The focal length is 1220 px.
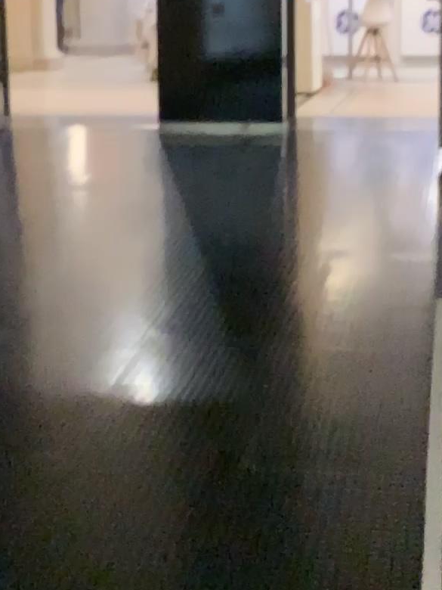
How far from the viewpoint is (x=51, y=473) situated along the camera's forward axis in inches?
154

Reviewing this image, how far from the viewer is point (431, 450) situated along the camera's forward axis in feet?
13.3

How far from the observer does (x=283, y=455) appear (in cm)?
397

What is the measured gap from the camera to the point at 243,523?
3.54m

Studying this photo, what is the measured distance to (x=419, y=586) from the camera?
128 inches
